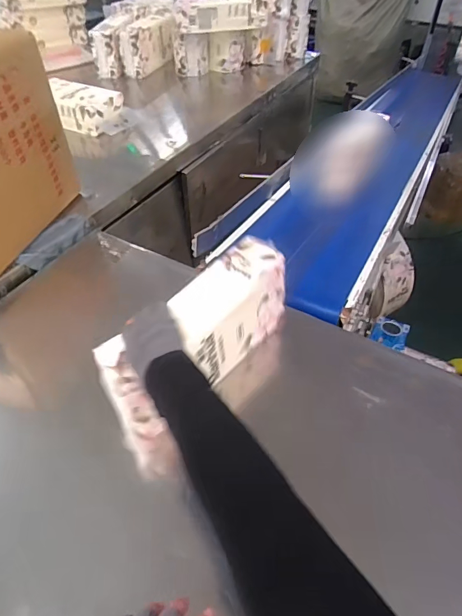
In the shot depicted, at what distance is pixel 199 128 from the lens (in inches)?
67.18

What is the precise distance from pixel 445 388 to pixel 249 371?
13.33 inches

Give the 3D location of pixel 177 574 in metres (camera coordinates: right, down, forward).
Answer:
(-0.067, 0.332, 0.516)

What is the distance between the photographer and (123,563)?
1.752 ft

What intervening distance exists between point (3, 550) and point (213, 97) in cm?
165.8

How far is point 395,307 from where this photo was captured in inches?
61.04

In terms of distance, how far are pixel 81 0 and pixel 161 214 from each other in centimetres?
123.0

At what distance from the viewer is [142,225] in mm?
1194

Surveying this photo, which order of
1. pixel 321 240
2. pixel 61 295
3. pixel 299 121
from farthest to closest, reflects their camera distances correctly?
pixel 299 121
pixel 321 240
pixel 61 295

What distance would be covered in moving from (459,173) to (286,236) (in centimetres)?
154.9

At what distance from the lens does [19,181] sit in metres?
0.841

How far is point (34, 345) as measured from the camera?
0.801 metres

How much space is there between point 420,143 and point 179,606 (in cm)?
155.3

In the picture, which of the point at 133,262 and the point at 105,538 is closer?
the point at 105,538

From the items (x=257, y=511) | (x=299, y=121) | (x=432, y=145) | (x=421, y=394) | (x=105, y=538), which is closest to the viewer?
(x=257, y=511)

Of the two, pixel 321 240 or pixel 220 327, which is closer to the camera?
pixel 220 327

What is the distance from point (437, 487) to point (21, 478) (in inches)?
24.06

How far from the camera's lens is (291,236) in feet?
3.288

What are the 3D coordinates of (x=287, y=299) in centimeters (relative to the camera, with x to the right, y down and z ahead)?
(11.6, -1.7, 84.1)

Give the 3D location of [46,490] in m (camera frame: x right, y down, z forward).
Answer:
(-0.270, 0.267, 0.606)

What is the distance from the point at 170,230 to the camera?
130.1 cm

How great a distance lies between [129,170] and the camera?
1148mm

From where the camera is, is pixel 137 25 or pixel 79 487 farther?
pixel 137 25
